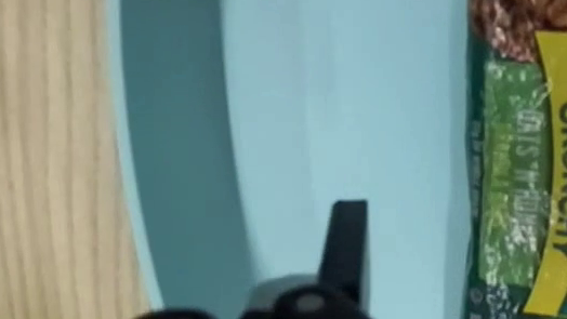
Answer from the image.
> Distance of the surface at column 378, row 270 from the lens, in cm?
Around 22.1 cm.
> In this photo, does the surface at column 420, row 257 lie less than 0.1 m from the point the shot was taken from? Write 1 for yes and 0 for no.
0
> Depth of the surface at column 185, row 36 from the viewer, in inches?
Somewhere near 8.2 in.
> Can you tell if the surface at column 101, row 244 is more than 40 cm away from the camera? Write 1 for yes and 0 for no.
0
